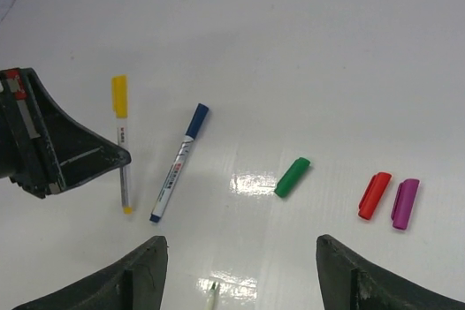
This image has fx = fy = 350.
Suppose the blue-capped pen located at (x=201, y=110) is moved to where the red cap located at (x=380, y=179) now sits. Which way does it go in the image, right or left?
[A] right [B] left
Answer: [A]
Is there more horizontal room between the red cap located at (x=380, y=179) and the right edge of the photo than between it and the left edge?
[A] yes [B] no
Answer: [B]
Looking from the camera, where would a wedge on the green cap located at (x=300, y=166) stop it from drifting sideways into the blue-capped pen located at (x=201, y=110), left or right?
[A] left [B] right
Answer: [A]
